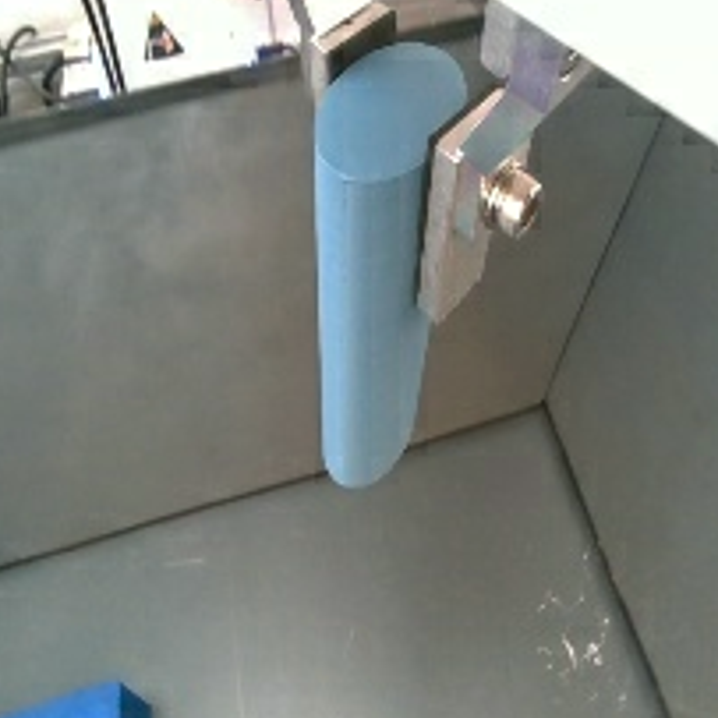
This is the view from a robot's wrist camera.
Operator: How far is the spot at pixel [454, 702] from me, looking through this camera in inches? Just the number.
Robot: 13.5
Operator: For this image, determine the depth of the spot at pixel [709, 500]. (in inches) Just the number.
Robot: 12.9
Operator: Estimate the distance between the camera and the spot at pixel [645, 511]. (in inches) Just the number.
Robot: 13.9
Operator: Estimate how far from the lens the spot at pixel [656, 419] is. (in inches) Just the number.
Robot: 14.2
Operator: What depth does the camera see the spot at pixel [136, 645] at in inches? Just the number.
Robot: 14.4
